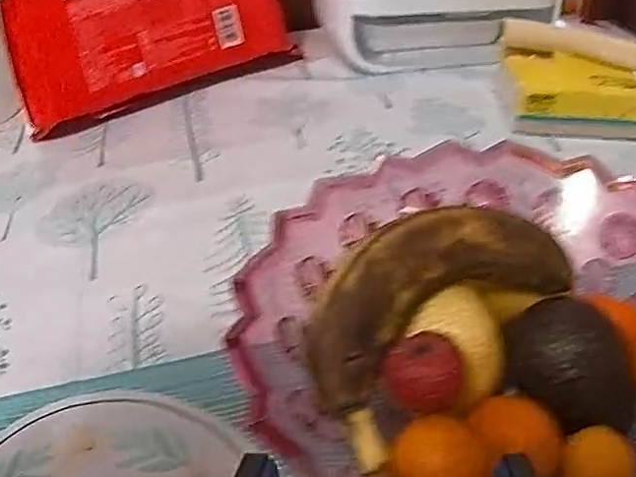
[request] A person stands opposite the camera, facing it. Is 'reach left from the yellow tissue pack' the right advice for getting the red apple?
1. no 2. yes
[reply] 1. no
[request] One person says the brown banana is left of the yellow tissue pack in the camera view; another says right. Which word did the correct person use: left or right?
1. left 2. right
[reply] 1. left
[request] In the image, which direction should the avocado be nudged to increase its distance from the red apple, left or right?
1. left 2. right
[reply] 2. right
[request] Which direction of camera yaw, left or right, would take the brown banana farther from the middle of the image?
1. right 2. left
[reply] 2. left
